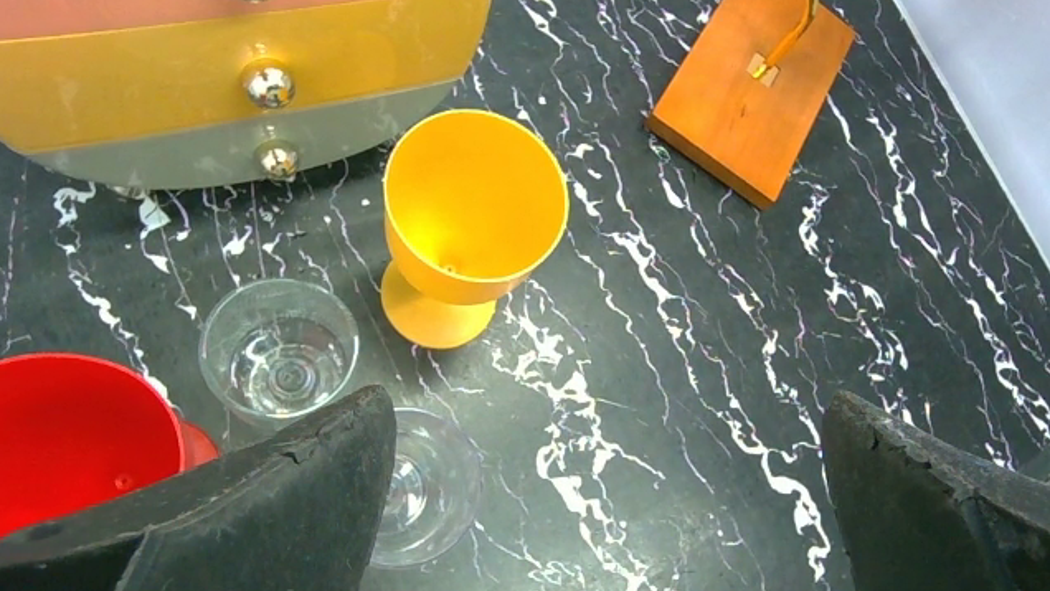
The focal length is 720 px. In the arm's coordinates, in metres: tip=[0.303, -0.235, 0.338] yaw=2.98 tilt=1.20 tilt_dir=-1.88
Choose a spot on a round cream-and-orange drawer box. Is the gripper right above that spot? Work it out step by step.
Round cream-and-orange drawer box: at (180, 52)
Spot straight below the gripper: (419, 490)
Offset right in the picture ≈ -0.131 m
Offset up in the picture ≈ 0.167 m
Picture right, in the arm's axes = (cos(yaw), sin(yaw)) = (cos(2.98), sin(2.98)) = (-0.987, 0.161)
Picture up, in the arm's axes = (-sin(yaw), cos(yaw)) = (-0.161, -0.987)
Move = offset right × picture right + offset up × picture up = -0.131 × (-0.987, 0.161) + 0.167 × (-0.161, -0.987) = (0.102, -0.186) m
Target = tip + move = (0.303, -0.235) + (0.102, -0.186) = (0.405, -0.421) m
Distance to move = √(0.102² + (-0.186)²) = 0.212 m
Lined up (within 0.02 m)? 0.212 ≥ 0.02, so no
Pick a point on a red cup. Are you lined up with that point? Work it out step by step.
Red cup: at (60, 434)
Spot straight below the gripper: (419, 490)
Offset right in the picture ≈ -0.158 m
Offset up in the picture ≈ 0.012 m
Picture right, in the arm's axes = (cos(yaw), sin(yaw)) = (cos(2.98), sin(2.98)) = (-0.987, 0.161)
Picture up, in the arm's axes = (-sin(yaw), cos(yaw)) = (-0.161, -0.987)
Move = offset right × picture right + offset up × picture up = -0.158 × (-0.987, 0.161) + 0.012 × (-0.161, -0.987) = (0.154, -0.037) m
Target = tip + move = (0.303, -0.235) + (0.154, -0.037) = (0.457, -0.272) m
Distance to move = √(0.154² + (-0.037)²) = 0.158 m
Lined up (within 0.02 m)? 0.158 ≥ 0.02, so no
